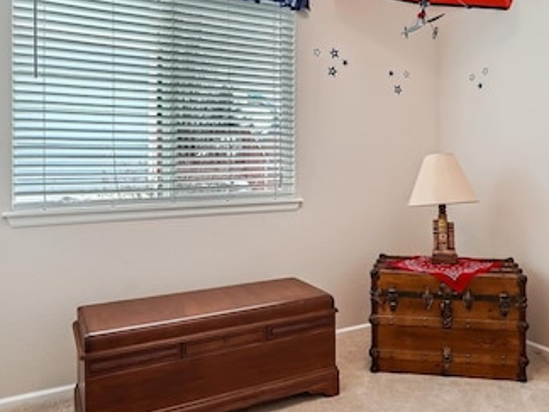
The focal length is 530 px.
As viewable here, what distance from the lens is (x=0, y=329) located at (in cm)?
276

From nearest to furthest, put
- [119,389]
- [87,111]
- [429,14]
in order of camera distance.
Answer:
[119,389] < [87,111] < [429,14]

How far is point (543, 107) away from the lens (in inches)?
114

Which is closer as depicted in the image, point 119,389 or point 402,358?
point 119,389

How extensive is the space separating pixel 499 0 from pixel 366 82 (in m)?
0.98

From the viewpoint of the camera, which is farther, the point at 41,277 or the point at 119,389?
the point at 41,277

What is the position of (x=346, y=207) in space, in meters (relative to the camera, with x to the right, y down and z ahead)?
(0.49, 0.01, 3.50)

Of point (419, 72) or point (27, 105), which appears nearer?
point (27, 105)

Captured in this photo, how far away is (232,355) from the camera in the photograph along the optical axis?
251cm

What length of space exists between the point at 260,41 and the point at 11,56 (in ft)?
4.17

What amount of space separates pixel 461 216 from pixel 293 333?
65.0 inches

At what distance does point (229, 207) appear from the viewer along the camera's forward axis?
3.16 metres

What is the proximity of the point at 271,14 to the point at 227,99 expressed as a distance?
595mm

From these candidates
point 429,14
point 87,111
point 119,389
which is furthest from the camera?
point 429,14

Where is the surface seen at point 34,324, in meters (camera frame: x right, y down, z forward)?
(-1.12, 0.55, 2.81)

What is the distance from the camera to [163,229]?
3.01m

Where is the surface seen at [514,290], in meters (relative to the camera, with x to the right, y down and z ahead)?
(1.25, 0.44, 2.66)

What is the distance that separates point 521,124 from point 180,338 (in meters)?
2.27

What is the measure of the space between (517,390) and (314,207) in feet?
5.09

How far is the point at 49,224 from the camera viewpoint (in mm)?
2790

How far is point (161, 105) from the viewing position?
295 centimetres

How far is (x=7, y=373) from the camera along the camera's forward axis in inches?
110

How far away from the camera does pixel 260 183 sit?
3.25 m
